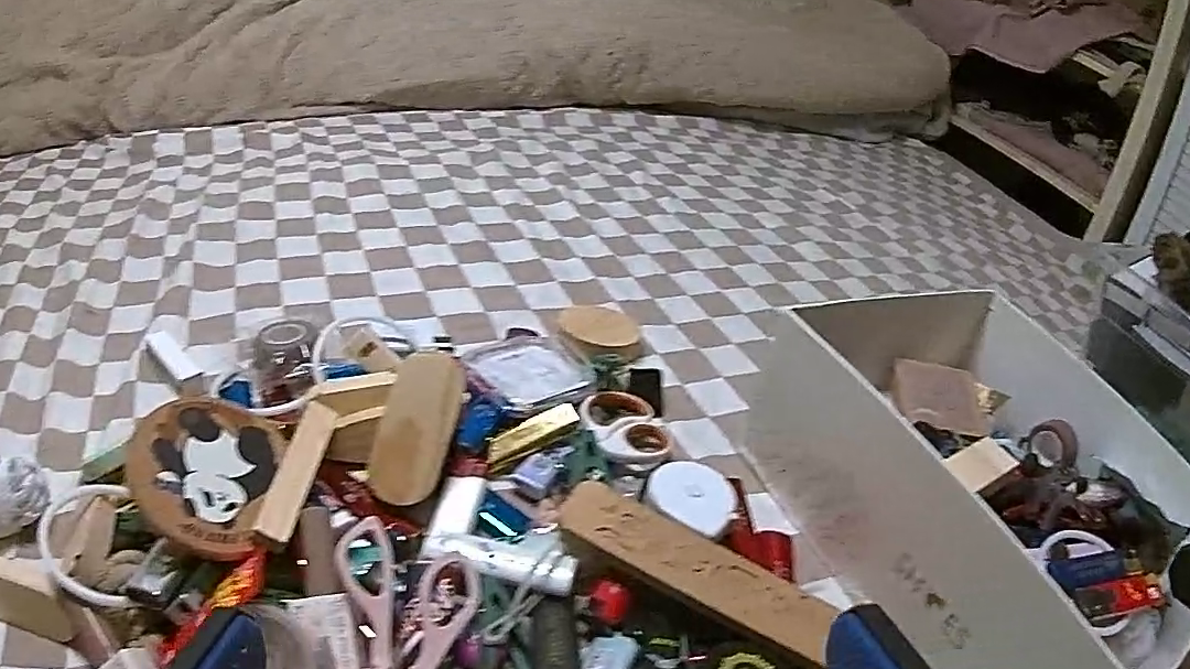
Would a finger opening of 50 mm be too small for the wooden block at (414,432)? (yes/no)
No.
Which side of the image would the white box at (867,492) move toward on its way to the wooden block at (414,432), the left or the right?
left
